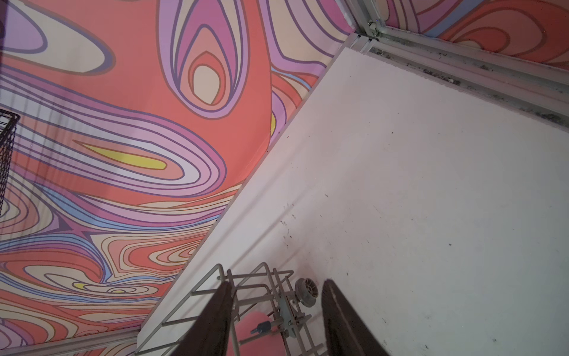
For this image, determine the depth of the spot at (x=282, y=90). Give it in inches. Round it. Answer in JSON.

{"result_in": 17}

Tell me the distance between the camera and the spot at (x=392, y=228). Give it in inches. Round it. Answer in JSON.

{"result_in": 10}

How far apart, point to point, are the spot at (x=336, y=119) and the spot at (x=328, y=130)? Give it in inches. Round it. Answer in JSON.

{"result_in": 1}

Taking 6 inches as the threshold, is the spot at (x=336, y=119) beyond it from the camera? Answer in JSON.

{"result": true}

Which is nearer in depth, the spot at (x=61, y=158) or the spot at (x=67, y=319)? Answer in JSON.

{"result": "spot at (x=61, y=158)"}

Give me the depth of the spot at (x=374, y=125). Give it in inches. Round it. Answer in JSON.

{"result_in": 12}

